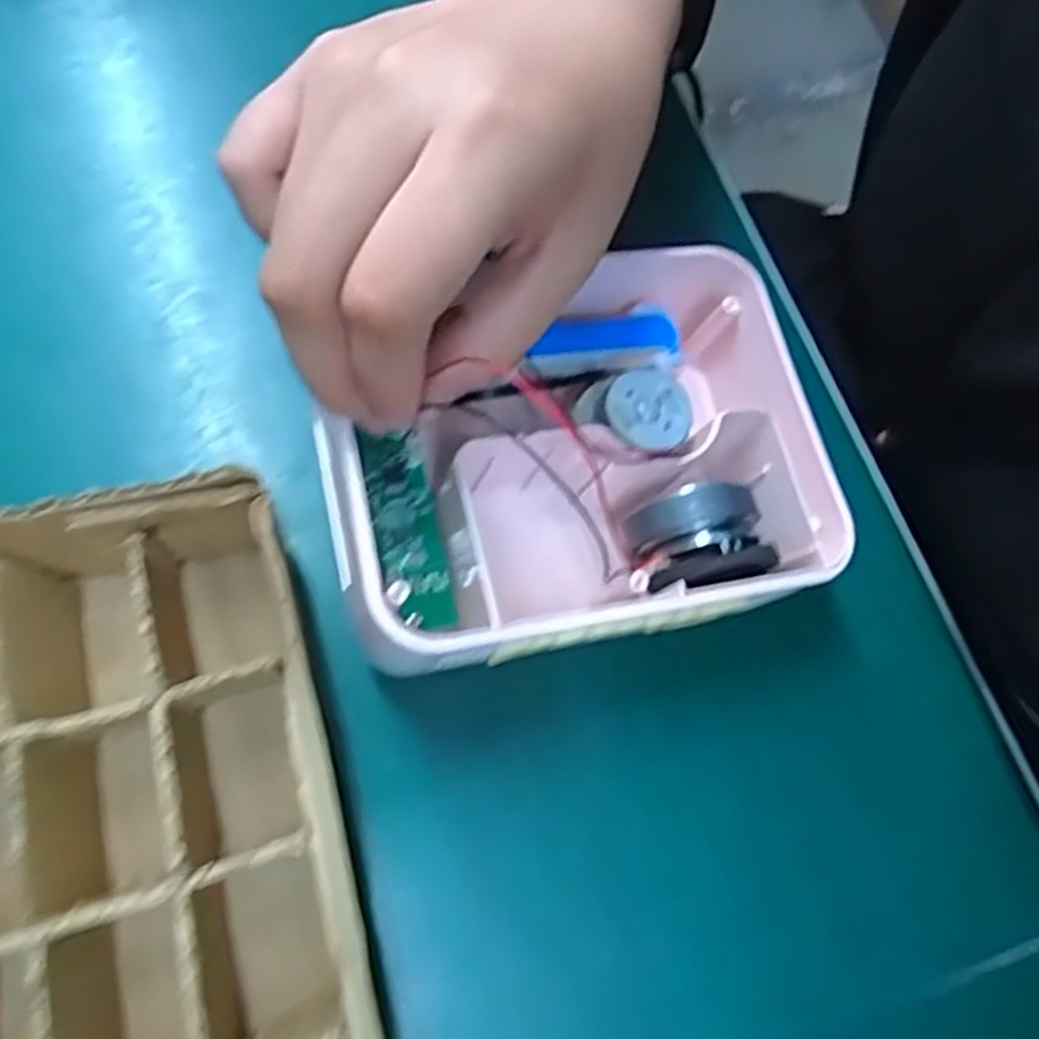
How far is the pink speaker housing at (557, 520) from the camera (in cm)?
22.8
